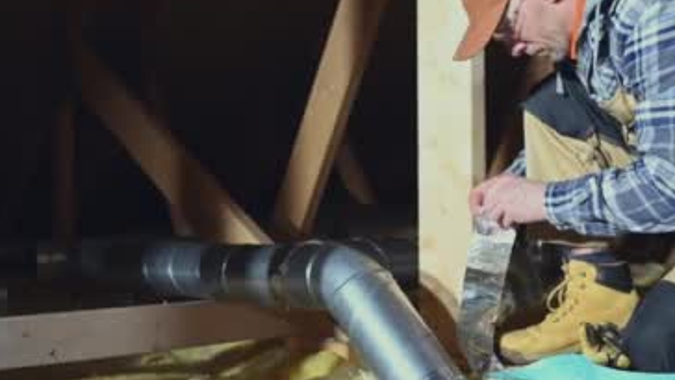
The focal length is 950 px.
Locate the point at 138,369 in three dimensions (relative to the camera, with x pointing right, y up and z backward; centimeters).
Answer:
(-45, -41, -217)

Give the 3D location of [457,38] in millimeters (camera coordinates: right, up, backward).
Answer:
(236, 300, -1870)

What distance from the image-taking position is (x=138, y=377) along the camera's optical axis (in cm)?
208

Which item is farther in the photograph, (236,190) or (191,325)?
(236,190)

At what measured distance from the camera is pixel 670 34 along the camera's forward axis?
5.00 ft

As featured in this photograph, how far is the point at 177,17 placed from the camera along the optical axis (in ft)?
10.4

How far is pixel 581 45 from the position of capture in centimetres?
170

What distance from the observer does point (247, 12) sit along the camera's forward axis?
328 centimetres

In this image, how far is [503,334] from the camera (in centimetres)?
207

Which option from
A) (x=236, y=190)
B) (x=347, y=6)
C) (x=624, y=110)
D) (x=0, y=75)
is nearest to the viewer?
(x=624, y=110)

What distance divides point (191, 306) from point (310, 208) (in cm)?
53

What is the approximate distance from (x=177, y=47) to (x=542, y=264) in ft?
5.21

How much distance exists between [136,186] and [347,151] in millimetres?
889

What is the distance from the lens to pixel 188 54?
3.40 metres

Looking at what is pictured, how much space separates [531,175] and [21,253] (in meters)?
1.88

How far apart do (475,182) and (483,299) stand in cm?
23

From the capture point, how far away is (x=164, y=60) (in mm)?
3356

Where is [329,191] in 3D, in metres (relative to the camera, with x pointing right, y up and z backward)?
(-0.04, -0.01, -4.36)

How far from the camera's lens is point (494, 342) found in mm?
1897

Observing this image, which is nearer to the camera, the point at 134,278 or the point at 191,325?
the point at 191,325

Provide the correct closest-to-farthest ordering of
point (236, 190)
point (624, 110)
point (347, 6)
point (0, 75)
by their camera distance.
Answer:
point (624, 110)
point (347, 6)
point (0, 75)
point (236, 190)

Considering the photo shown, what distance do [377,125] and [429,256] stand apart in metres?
2.29

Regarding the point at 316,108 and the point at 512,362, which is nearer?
the point at 512,362
